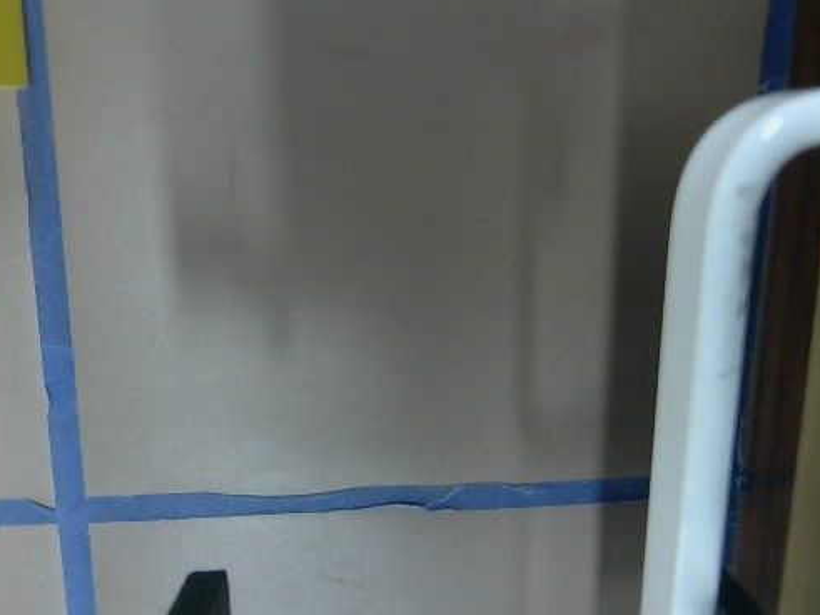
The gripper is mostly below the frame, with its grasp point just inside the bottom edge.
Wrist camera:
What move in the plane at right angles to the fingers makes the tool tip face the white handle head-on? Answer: right by 52 mm, up by 87 mm
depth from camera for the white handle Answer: 142 mm
